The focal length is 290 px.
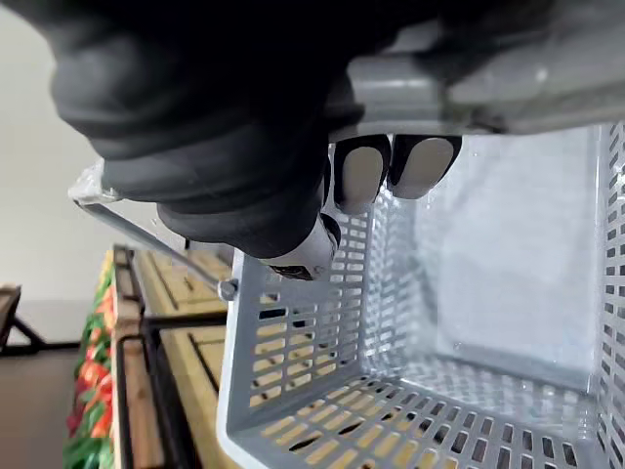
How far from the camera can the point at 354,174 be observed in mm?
91

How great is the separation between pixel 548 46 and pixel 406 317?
1.021ft

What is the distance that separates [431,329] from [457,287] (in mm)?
51

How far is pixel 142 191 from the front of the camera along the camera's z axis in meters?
0.06

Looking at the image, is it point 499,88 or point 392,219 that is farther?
point 392,219

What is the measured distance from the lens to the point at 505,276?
27.0 cm

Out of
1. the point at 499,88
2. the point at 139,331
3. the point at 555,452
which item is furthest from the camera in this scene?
the point at 139,331

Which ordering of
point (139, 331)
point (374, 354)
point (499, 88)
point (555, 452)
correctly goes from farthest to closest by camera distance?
point (139, 331) > point (374, 354) > point (555, 452) > point (499, 88)

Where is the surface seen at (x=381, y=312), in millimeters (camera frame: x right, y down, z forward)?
(89, 77, 341)

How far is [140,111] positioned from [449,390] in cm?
33.2

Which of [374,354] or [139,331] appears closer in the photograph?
[374,354]

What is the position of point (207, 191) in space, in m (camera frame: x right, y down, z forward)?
(-0.020, -0.011, 0.060)

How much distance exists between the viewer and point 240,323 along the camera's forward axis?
23.6 centimetres

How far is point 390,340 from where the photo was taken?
1.078 ft

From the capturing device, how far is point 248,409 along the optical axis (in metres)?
0.25

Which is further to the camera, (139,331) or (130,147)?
(139,331)

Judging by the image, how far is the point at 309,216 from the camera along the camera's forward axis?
80 mm

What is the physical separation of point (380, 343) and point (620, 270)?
0.692ft

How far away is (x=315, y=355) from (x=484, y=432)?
0.506 feet

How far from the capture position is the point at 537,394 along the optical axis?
24.4cm

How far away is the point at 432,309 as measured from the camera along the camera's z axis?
31.1 cm

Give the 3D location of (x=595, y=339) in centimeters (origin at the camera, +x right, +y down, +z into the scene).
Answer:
(22.5, 7.3, 22.5)

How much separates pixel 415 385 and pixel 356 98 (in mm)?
318
